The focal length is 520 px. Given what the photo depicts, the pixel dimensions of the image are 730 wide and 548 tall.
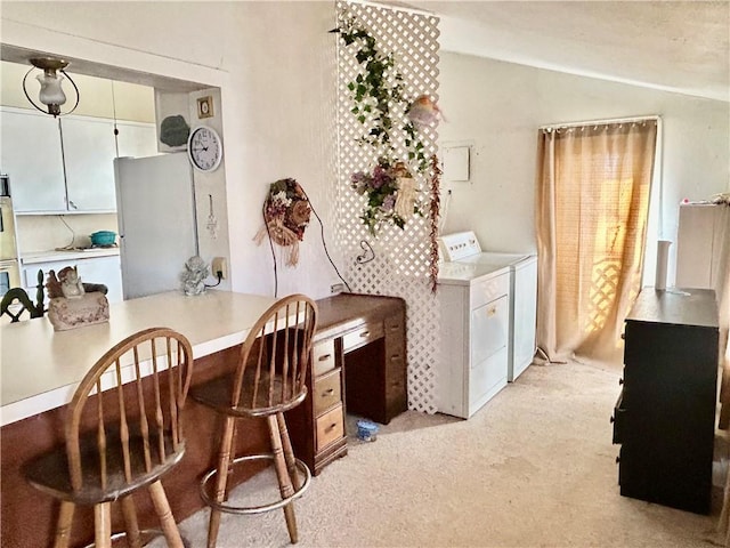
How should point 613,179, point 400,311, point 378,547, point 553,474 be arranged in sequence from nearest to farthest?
1. point 378,547
2. point 553,474
3. point 400,311
4. point 613,179

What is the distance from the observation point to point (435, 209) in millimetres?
3166

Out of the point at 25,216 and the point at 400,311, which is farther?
the point at 25,216

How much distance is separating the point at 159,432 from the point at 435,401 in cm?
212

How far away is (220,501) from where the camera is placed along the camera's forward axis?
78.6 inches

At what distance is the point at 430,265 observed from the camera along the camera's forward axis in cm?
322

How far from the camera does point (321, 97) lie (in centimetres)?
326

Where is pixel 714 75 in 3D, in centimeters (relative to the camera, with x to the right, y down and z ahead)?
(171, -97, 252)

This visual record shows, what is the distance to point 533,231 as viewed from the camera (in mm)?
4406

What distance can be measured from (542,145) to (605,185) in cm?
60

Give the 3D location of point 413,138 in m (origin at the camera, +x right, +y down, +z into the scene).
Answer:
(0.30, -0.83, 3.19)

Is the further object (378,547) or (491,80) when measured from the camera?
(491,80)

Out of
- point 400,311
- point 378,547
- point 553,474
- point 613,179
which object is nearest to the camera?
point 378,547

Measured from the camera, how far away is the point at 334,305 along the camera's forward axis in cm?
318

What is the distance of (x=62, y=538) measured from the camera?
60.9 inches

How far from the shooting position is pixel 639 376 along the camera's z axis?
230 cm

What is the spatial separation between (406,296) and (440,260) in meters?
0.69

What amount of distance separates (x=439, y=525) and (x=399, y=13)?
280cm

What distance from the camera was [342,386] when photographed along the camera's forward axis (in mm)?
2807

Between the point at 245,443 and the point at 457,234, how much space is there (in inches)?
97.7

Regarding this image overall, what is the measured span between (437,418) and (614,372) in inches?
67.1

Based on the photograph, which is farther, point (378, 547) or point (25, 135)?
point (25, 135)

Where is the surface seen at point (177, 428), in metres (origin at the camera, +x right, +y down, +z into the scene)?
(-0.59, 0.49, 1.62)
